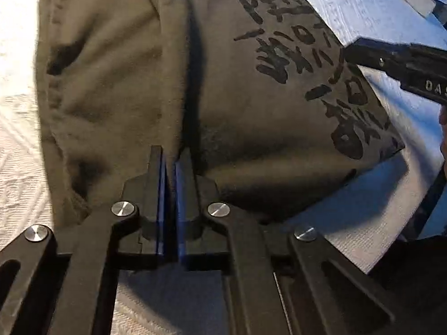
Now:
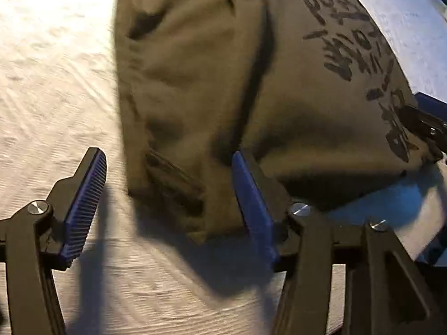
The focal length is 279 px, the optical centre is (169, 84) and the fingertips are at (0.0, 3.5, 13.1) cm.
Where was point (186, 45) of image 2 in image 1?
[105, 73]
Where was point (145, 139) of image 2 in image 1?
[67, 180]
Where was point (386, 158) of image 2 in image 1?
[333, 159]
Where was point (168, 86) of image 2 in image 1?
[88, 121]
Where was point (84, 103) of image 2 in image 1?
[11, 148]
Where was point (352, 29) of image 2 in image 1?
[291, 25]
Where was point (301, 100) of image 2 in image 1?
[229, 111]
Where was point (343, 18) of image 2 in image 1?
[282, 14]
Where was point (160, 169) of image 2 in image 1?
[82, 210]
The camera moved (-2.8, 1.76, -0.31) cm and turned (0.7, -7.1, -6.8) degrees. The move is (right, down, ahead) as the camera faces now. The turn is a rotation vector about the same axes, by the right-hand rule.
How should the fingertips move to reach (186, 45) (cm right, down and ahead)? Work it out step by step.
Match in image 1: (105, 73)
Lens distortion: small
With the camera's turn undone = (105, 73) rotated by (-0.7, 7.1, 6.8) degrees = (142, 71)
Disparity in x = 142 - 186 = -44 px
Pixels from centre = 142 - 169 = -27 px
Depth = (focal length · move right - pixels from centre · move ahead) / disparity = (279 · (-2.8) - (-27) · (-0.31)) / (-44) = (-781.2 - 8.37) / (-44) = -789.57 / (-44) = 17.9 cm
Right of the camera = (x - centre x) · depth / focal length = (186 - 169) · 17.9 / 279 = 1.1 cm
Down from the camera = (y - centre y) · depth / focal length = (45 - 84) · 17.9 / 279 = -2.5 cm
Offset = (right, down, depth) - fingertips = (1.1, -2.5, 17.9) - (0.0, 3.5, 13.1) = (1.1, -6.0, 4.8) cm
Between the fingers? no
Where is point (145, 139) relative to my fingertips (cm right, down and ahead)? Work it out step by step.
Match in image 1: (67, 180)
Lens distortion: too large to triangulate
Estimated depth ≈ 13.4 cm
Right of the camera = (x - centre x) · depth / focal length = (145 - 169) · 13.4 / 279 = -1.2 cm
Down from the camera = (y - centre y) · depth / focal length = (139 - 84) · 13.4 / 279 = 2.6 cm
Offset = (right, down, depth) - fingertips = (-1.2, 2.6, 13.4) - (0.0, 3.5, 13.1) = (-1.2, -0.9, 0.3) cm
Between the fingers? maybe
